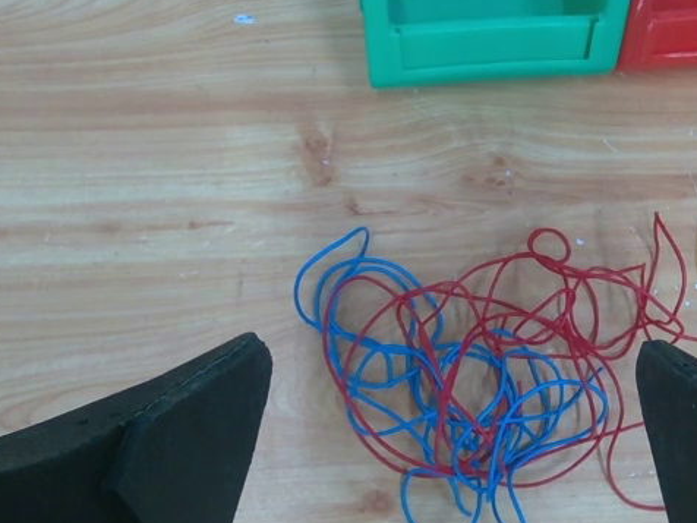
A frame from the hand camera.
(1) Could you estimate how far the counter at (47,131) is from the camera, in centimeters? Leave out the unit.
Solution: 33
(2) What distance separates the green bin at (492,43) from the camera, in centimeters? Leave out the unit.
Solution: 29
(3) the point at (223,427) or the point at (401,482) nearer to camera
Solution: point at (223,427)
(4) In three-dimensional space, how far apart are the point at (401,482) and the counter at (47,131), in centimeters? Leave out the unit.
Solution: 24
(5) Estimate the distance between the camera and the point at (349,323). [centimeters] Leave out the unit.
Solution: 31
